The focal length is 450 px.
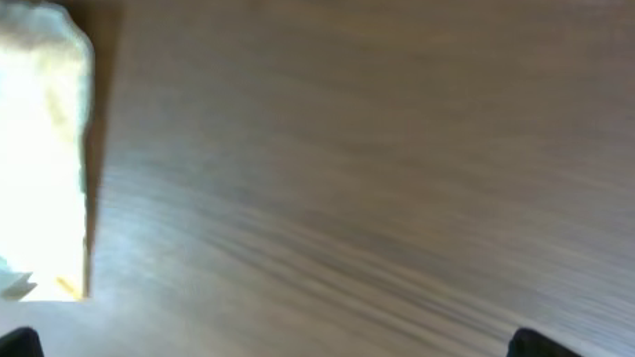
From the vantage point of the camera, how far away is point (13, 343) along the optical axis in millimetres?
77

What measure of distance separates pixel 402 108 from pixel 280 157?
0.067 m

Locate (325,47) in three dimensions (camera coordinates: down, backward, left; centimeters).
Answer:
(-6.2, -21.5, -0.3)

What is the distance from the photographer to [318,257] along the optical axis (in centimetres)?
24.4

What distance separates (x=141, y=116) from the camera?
26.2cm

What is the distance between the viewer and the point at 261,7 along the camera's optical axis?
22.0 cm

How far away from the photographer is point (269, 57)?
8.87 inches

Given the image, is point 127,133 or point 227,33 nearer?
point 227,33

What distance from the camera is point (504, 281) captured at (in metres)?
0.213

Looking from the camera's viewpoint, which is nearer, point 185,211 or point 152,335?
point 185,211

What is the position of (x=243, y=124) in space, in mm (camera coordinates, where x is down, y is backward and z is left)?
(-29, -240, 40)

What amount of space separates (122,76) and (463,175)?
0.653ft

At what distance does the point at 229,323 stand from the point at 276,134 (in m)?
0.128

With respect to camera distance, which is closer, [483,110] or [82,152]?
[483,110]

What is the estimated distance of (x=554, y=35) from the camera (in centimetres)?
18.4

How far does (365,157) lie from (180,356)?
19.8cm

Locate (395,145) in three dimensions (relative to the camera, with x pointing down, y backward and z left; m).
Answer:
(-0.015, -0.215, -0.036)

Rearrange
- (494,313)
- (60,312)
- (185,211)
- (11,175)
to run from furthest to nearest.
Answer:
(60,312), (11,175), (185,211), (494,313)

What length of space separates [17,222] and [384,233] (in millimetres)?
274

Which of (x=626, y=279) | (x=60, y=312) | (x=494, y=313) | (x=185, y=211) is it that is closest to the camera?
(x=626, y=279)

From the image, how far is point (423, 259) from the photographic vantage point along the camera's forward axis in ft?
0.736

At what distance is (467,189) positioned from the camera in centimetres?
20.9

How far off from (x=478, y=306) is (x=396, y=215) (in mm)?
57
